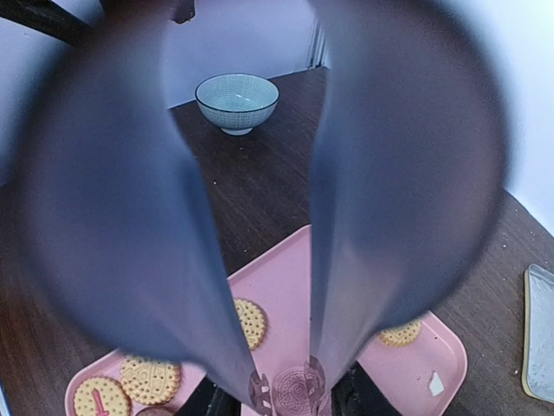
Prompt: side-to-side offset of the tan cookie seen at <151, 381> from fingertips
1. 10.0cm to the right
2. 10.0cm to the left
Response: 2. 10.0cm to the left

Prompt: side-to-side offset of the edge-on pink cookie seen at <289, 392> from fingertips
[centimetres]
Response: 0.5cm to the right

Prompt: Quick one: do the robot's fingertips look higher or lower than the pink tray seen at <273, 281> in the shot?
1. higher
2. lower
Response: 2. lower

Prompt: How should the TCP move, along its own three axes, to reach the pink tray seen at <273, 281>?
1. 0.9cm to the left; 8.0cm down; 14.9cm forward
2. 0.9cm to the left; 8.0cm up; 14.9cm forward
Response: 1. 0.9cm to the left; 8.0cm down; 14.9cm forward

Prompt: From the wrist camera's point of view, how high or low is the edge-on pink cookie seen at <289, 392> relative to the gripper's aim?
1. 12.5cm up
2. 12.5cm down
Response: 2. 12.5cm down

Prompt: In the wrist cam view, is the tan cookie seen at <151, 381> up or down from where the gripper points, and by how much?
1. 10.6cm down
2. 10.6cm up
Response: 1. 10.6cm down

